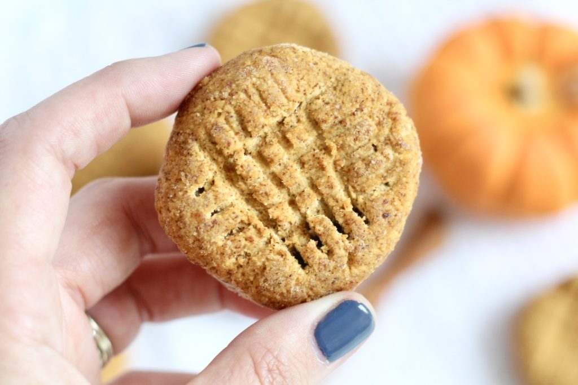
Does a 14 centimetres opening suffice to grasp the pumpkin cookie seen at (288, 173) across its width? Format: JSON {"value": true}
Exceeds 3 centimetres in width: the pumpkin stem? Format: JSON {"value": false}
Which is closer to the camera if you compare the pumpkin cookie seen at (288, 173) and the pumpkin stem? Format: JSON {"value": "pumpkin cookie"}
